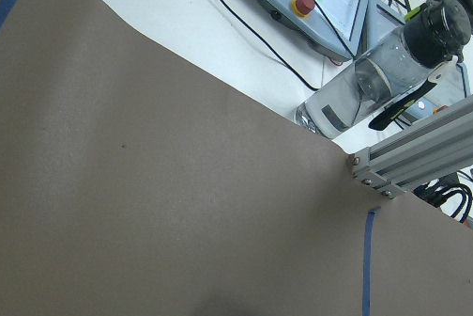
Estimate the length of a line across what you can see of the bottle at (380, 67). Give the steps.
Actual size ≈ 6.6 cm
Edge pixels: (369, 50), (399, 95)
Apparent size = √((399 - 369)² + (95 - 50)²) = 54 px
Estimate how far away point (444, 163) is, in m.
0.432
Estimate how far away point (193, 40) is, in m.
0.577
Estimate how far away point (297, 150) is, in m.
0.455
